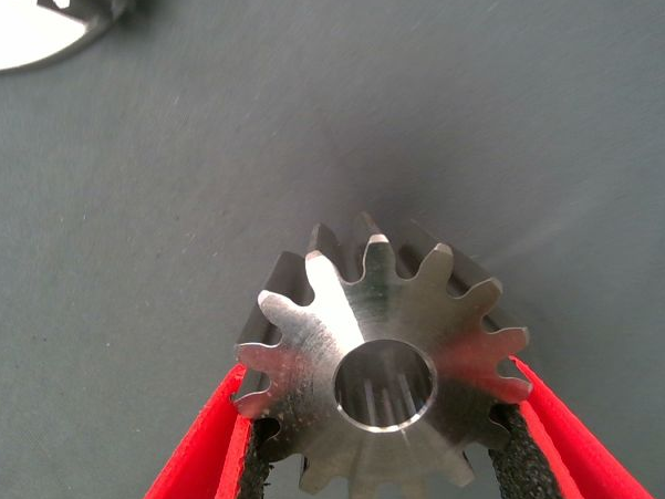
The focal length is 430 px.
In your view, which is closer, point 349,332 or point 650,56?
point 349,332

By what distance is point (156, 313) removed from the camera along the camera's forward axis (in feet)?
0.552

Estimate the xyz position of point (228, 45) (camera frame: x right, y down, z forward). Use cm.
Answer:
(-3.4, -6.7, 13.8)

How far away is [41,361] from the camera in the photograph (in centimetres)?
17.1

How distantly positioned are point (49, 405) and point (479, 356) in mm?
184

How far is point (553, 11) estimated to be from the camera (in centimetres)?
14.0

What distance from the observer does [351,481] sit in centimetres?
7.5

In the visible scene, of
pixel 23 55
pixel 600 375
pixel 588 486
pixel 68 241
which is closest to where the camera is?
pixel 588 486

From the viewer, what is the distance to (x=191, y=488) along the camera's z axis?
62 mm

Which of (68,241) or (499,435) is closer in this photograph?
(499,435)

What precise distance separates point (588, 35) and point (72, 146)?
18.1 cm

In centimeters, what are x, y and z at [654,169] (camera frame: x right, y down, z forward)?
(12.4, -3.1, 16.0)

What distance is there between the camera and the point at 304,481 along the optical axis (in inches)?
2.92

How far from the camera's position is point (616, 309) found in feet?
0.574

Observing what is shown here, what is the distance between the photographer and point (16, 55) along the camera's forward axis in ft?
0.435

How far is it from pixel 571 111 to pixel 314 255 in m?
0.134

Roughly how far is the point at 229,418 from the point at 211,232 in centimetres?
9.7
